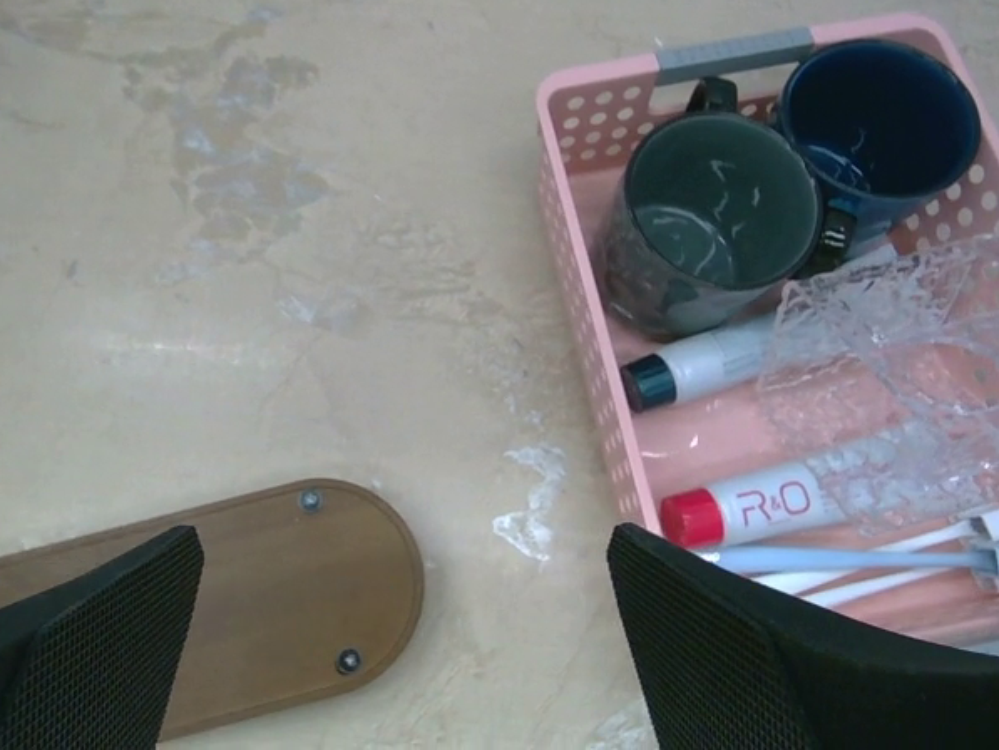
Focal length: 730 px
The blue mug at (x=874, y=113) lies to the gripper's right.
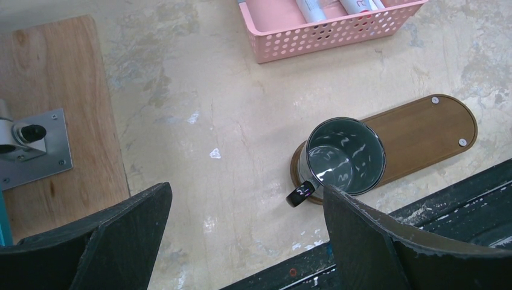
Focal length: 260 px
The metal bracket lies to the gripper's left.
